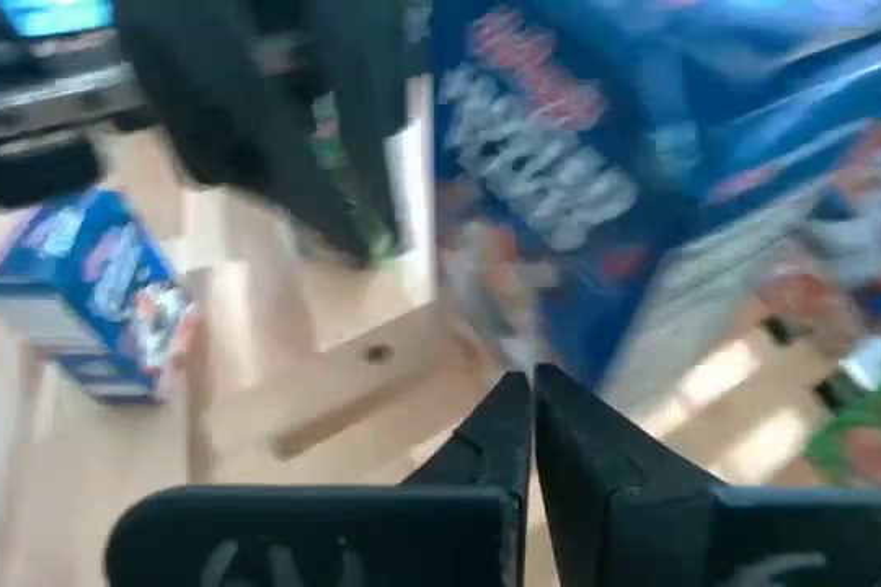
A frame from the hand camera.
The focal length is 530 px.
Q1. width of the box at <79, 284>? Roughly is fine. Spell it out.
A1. eight centimetres

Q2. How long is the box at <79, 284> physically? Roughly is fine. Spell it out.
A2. twelve centimetres

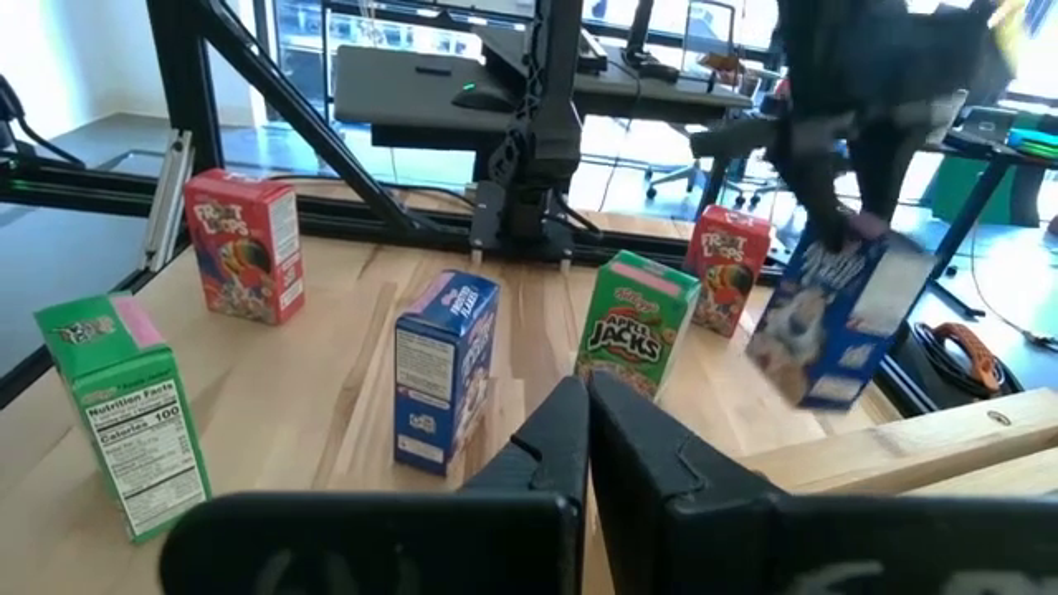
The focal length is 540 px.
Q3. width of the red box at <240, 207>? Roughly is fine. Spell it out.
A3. eight centimetres

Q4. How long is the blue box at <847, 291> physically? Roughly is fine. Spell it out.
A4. thirteen centimetres

